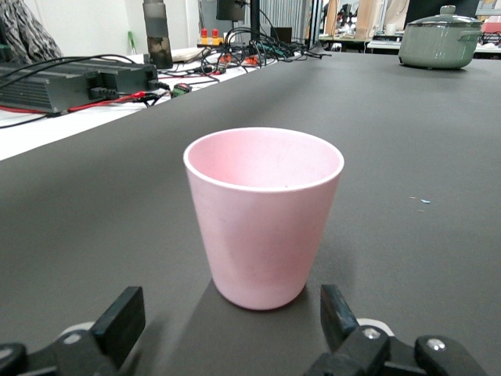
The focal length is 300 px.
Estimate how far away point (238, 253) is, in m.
0.14
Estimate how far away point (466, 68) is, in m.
1.12
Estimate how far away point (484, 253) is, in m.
0.21
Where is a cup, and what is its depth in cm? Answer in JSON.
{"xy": [256, 234], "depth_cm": 12.9}
